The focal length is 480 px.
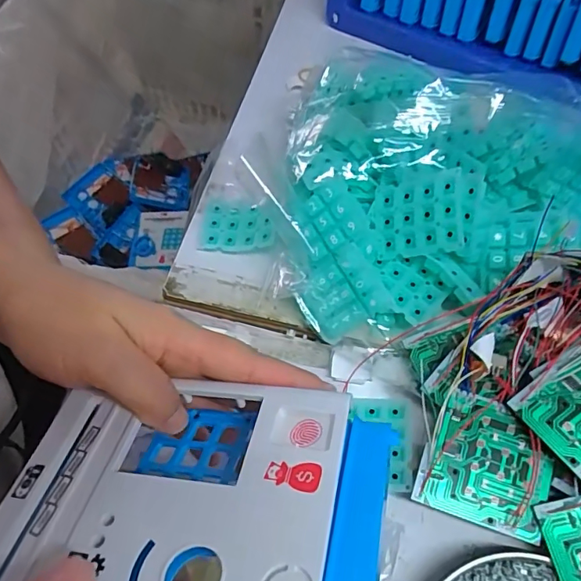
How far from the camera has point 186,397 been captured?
0.773 feet

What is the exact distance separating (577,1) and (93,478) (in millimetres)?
507

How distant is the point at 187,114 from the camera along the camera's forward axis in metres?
1.42

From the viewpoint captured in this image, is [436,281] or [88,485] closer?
[88,485]

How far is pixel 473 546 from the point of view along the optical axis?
275mm

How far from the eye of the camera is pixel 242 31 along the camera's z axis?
3.767 ft

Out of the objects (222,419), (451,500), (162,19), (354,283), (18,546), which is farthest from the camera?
(162,19)

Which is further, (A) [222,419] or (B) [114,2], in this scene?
(B) [114,2]

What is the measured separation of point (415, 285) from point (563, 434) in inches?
5.03

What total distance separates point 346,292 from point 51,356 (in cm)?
18.4

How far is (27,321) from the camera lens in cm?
20.6

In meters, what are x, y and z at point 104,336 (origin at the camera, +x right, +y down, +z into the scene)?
(-0.081, 0.021, 0.210)

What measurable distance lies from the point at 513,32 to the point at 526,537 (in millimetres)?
429

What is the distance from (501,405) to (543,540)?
0.255 feet

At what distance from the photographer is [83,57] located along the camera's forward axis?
4.431ft

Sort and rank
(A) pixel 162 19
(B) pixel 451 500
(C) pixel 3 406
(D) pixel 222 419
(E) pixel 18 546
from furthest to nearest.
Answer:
(A) pixel 162 19, (C) pixel 3 406, (B) pixel 451 500, (D) pixel 222 419, (E) pixel 18 546

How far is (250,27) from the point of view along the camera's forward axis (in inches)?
44.88

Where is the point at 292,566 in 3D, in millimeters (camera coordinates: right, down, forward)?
(1, 96, 156)

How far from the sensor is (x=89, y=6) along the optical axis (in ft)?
4.12

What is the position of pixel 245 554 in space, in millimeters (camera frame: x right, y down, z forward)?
(-16, 96, 163)

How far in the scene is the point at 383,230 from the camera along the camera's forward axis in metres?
0.34

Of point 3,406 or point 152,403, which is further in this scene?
point 3,406

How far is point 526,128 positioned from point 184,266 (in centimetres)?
27.7
